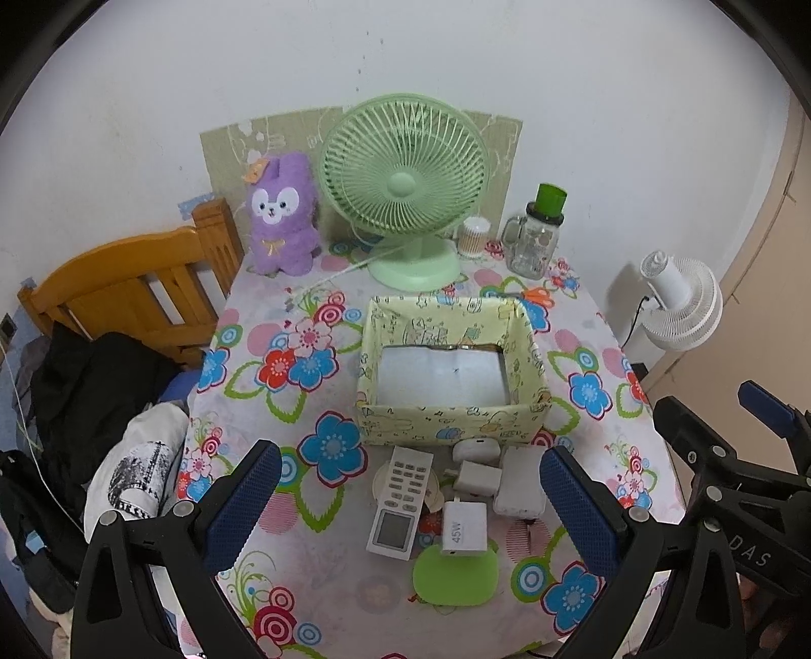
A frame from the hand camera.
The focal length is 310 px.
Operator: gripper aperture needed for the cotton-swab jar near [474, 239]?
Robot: 2.5 inches
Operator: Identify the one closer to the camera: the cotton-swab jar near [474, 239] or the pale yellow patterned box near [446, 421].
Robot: the pale yellow patterned box
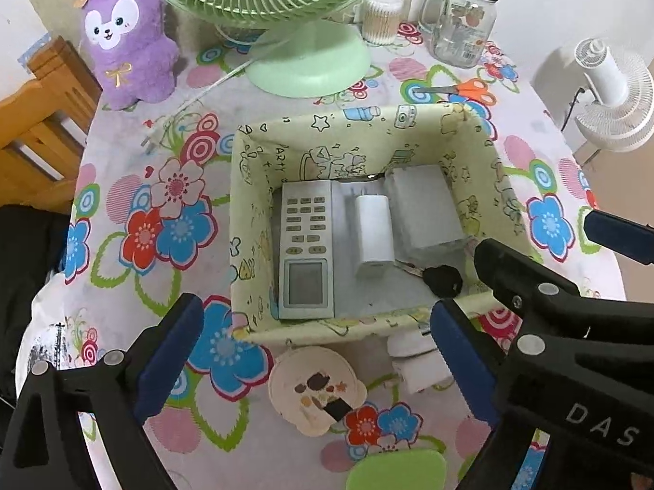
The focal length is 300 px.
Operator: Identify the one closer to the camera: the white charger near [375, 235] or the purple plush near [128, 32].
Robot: the white charger
